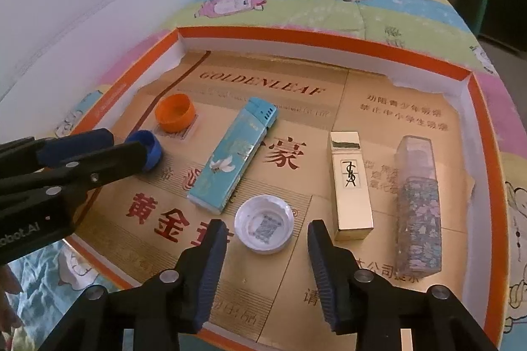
[request] Suppose the robot spins its wrist half a turn around the camera's viewing axis. Would the orange cap @ (174, 113) then appear left or right of the white cap @ (263, 223)?
[A] right
[B] left
[reply] [A]
[request] To widen the gap between the white cap @ (263, 223) and the orange cap @ (174, 113) by nudging only the orange cap @ (174, 113), which side of the orange cap @ (174, 113) do you touch, left or right, in the camera's view?
[A] right
[B] left
[reply] [A]
